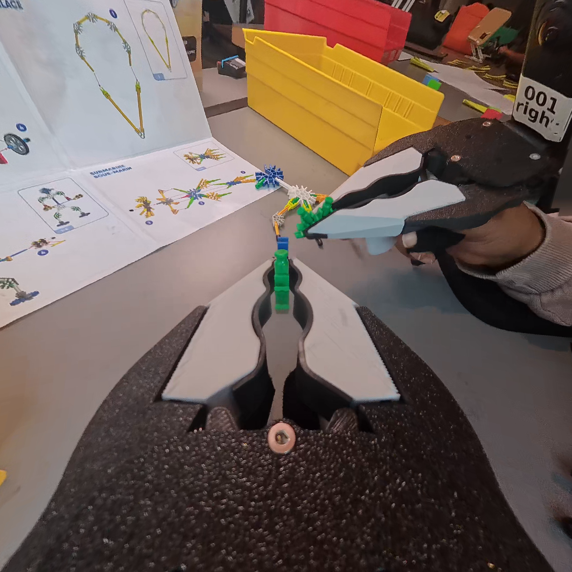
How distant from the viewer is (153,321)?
0.611 feet

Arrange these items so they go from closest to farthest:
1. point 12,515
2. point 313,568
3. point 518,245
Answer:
point 313,568 → point 12,515 → point 518,245

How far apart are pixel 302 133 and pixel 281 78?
0.080m

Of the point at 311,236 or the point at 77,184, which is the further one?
the point at 77,184

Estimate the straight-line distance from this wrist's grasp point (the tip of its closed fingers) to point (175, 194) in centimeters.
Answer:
19.8

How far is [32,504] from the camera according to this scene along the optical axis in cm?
12.0

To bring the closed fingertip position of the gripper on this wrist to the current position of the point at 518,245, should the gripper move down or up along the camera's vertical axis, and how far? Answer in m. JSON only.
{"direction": "up", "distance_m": 0.019}

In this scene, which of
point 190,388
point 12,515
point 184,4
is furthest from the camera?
point 184,4

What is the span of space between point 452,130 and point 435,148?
18 mm

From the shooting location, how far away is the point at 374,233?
16.7cm

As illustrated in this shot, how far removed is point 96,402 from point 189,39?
525 millimetres

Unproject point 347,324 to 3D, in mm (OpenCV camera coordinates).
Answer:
(23, 14, 88)

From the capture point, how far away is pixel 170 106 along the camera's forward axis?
0.308m

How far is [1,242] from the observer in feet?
0.644

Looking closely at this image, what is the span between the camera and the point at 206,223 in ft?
0.852

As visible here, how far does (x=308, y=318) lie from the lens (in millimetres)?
96

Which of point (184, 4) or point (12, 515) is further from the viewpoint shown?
point (184, 4)

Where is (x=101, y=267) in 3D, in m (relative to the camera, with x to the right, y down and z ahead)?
(-0.156, -0.015, 0.203)

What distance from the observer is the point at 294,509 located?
1.67 inches

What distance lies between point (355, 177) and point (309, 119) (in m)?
0.270

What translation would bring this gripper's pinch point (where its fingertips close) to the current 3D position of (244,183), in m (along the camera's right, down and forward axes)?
(-0.054, -0.120, 0.163)

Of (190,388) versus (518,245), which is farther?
(518,245)

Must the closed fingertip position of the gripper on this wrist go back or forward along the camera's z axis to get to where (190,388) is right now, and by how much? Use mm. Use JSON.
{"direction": "back", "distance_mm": 87}

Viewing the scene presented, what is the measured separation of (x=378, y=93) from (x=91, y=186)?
0.514 metres

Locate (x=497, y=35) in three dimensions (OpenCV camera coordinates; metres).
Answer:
(2.036, -2.412, 2.315)

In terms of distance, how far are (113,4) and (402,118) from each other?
446mm

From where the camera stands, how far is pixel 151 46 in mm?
274
